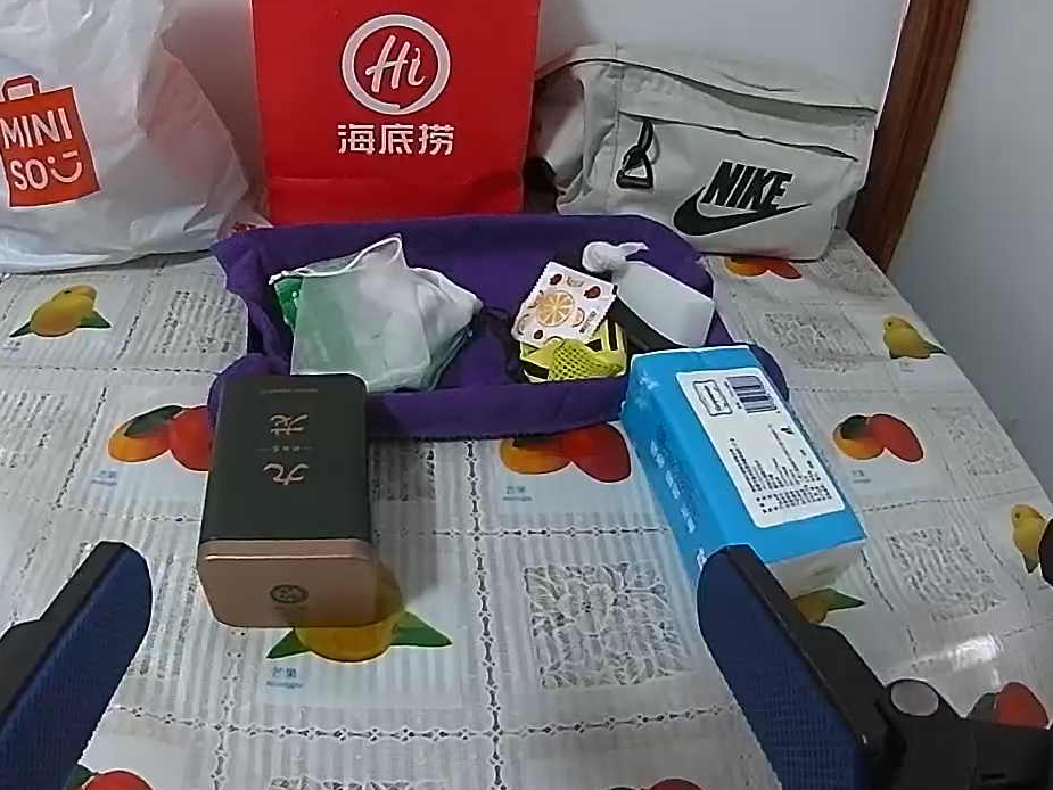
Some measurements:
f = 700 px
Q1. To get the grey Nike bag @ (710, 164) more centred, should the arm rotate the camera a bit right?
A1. yes

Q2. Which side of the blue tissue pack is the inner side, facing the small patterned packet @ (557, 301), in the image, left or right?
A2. left

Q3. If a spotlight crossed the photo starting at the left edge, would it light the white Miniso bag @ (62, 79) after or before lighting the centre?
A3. before

